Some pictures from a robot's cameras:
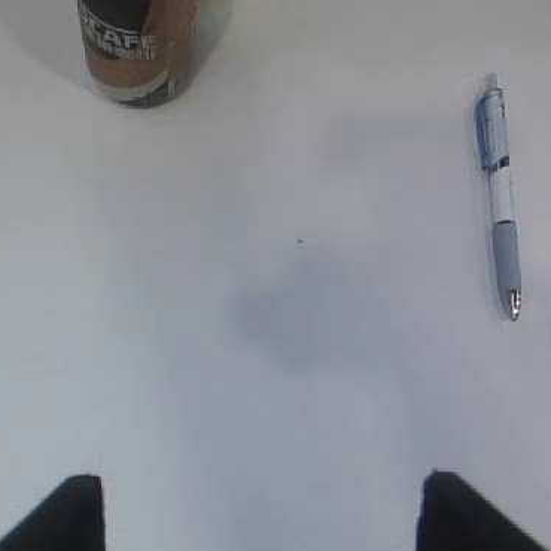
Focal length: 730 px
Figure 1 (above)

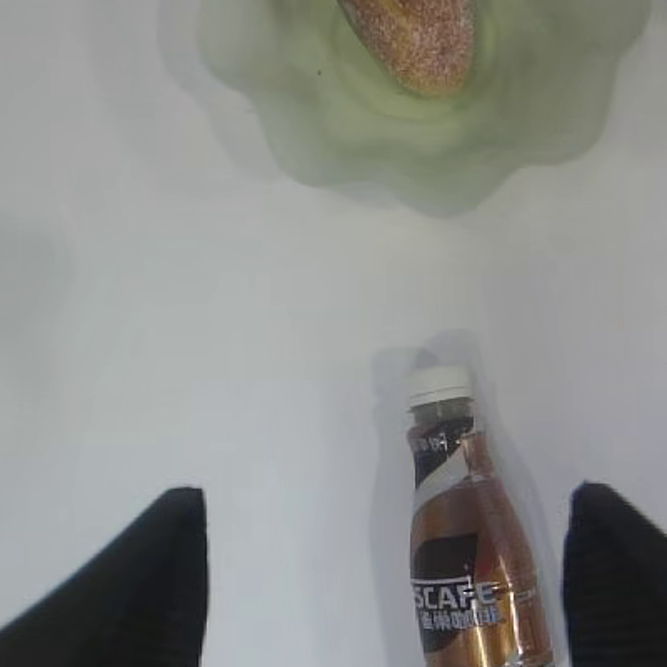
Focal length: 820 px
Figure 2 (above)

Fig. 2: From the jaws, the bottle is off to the right as seen in the photo.
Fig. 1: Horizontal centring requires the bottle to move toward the right.
